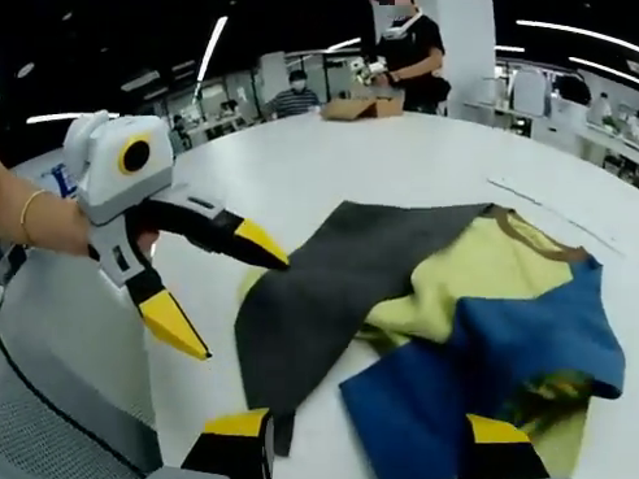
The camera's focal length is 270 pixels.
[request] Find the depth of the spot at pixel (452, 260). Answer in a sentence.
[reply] Seen from the camera, the spot at pixel (452, 260) lies at a depth of 25.4 cm.
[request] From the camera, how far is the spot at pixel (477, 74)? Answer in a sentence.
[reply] The picture puts the spot at pixel (477, 74) at a depth of 221.2 cm.
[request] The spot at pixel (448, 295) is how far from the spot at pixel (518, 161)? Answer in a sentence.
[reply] The spot at pixel (448, 295) lies at a distance from the spot at pixel (518, 161) of about 58.3 cm.
